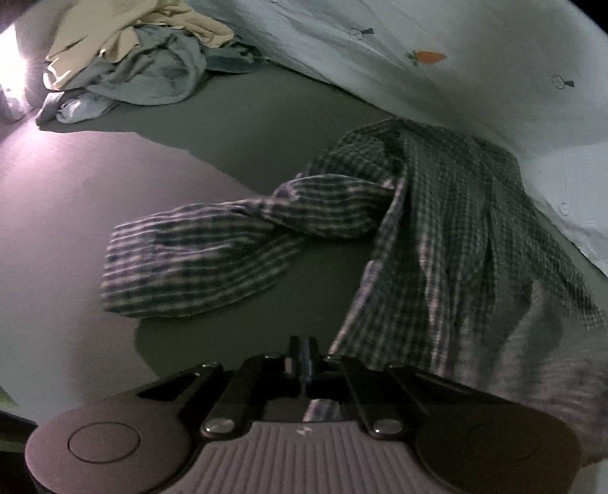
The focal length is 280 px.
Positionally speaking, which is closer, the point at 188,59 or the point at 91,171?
the point at 91,171

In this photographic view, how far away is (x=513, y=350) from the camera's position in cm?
24.8

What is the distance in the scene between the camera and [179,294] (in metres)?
0.187

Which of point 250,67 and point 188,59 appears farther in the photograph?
point 250,67

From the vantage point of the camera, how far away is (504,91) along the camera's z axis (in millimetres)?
330

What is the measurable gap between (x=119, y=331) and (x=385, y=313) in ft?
0.703

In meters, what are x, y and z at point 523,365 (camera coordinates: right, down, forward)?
(0.252, 0.106, 0.240)

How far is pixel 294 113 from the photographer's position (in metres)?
0.391

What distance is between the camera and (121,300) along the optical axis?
0.169 m

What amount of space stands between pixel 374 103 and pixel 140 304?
1.786 feet

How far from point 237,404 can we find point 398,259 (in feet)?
0.739

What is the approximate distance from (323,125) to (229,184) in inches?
8.01

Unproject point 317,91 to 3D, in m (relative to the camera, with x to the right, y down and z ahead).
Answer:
(0.023, -0.354, 0.460)

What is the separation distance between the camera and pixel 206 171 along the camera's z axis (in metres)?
0.281

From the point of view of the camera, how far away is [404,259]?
260mm

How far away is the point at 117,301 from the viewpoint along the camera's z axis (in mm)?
168

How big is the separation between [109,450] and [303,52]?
2.097ft

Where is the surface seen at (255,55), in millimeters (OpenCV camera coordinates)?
(-108, -473, 466)

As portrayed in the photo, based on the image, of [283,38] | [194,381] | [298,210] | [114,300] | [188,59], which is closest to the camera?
[194,381]

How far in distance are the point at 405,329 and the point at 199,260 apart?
17.8cm

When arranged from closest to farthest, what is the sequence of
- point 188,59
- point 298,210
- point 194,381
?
1. point 194,381
2. point 298,210
3. point 188,59

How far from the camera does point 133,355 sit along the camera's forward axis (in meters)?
0.169

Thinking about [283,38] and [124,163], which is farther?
[283,38]
